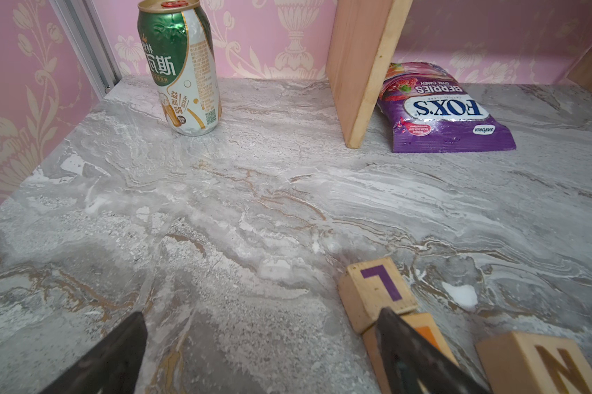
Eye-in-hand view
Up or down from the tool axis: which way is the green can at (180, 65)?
Up
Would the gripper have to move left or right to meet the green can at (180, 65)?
Left
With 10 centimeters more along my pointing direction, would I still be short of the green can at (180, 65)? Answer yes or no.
Yes
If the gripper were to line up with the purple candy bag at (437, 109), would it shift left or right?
Right
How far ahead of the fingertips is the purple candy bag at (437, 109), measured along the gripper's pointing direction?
Approx. 20.5 centimeters
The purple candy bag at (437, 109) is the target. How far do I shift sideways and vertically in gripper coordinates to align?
Right 19.3 centimeters, up 4.4 centimeters
